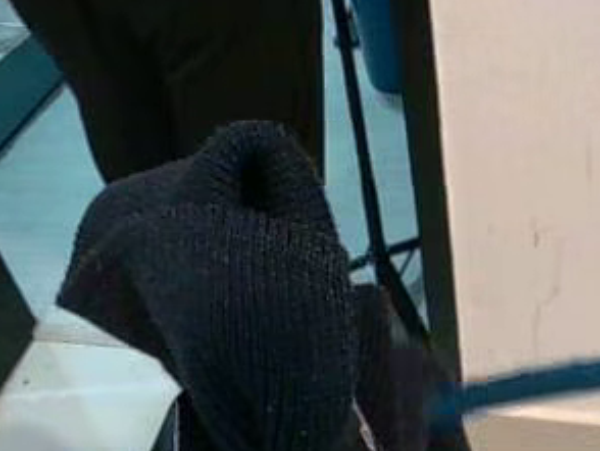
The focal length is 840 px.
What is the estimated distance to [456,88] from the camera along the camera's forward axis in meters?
0.829

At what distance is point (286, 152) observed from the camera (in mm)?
97

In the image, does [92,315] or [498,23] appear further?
[498,23]

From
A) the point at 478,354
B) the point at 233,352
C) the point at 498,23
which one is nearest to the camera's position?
the point at 233,352

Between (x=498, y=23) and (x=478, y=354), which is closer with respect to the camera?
(x=498, y=23)

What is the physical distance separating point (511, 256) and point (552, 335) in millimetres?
117

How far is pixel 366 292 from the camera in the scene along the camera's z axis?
0.102 m

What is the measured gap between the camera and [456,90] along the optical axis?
0.831 metres

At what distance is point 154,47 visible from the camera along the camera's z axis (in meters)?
0.805

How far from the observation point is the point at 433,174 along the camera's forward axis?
0.894m

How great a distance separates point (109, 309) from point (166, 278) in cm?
2.3

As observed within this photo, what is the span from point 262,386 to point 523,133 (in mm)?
802

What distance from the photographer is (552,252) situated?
0.903 metres

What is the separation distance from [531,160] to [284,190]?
2.603 ft

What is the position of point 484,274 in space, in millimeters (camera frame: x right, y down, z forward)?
(202, 55, 942)

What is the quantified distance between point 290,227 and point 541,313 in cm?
91.1

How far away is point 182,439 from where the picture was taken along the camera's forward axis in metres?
0.076

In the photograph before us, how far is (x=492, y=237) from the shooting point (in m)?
0.913

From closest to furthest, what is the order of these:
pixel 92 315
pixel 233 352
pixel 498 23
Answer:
pixel 233 352 < pixel 92 315 < pixel 498 23

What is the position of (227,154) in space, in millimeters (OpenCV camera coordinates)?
(-8, -8, 92)

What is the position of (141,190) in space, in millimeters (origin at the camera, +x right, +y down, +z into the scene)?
(-20, -5, 102)

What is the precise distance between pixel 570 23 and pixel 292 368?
29.68 inches
